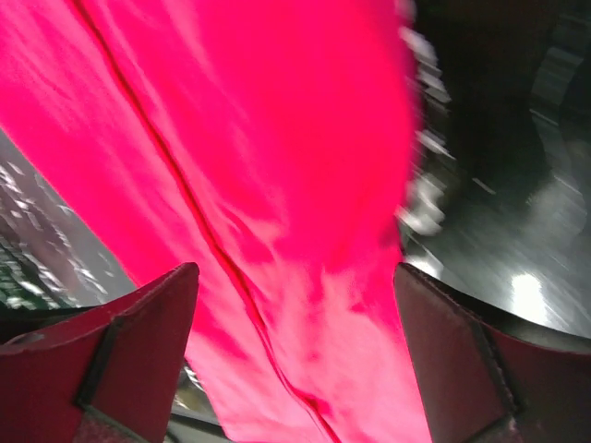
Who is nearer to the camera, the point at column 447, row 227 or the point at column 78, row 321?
the point at column 78, row 321
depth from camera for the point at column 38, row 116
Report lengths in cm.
20.4 centimetres
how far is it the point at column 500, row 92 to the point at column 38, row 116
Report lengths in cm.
23.2 centimetres
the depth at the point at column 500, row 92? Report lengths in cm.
10.9 centimetres
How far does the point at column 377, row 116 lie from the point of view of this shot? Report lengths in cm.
12.8 centimetres
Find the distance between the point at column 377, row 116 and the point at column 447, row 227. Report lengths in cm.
5.2 centimetres
